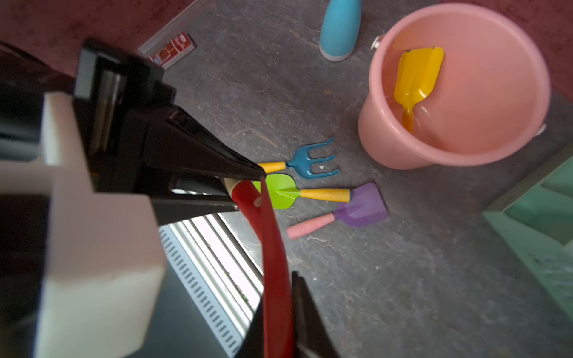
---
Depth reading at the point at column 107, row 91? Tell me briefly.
Maybe 9.2 cm.
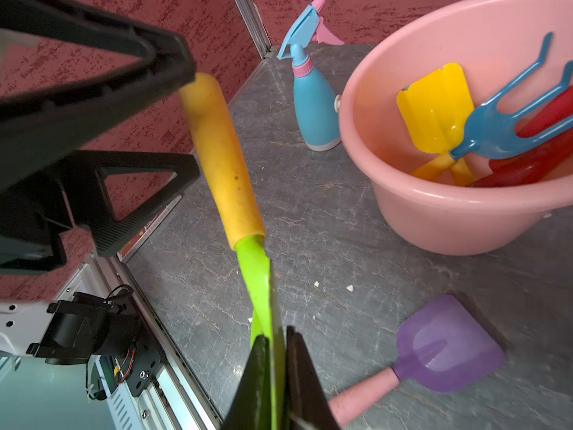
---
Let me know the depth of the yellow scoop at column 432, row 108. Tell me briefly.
About 29.7 cm.
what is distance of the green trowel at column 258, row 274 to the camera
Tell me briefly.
That's 9.3 cm.
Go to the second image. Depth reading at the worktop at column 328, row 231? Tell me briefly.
The worktop at column 328, row 231 sits about 39.1 cm away.
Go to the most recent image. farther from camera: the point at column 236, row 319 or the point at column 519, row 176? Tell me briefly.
The point at column 236, row 319 is more distant.
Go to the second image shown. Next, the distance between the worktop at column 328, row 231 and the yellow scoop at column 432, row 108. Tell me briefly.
The distance is about 20.4 cm.
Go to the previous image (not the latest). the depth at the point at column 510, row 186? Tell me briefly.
Its depth is about 40.5 cm.
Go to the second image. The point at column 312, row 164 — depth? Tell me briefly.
The point at column 312, row 164 sits about 46.4 cm away.
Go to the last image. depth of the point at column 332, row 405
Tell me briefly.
Around 27.0 cm.
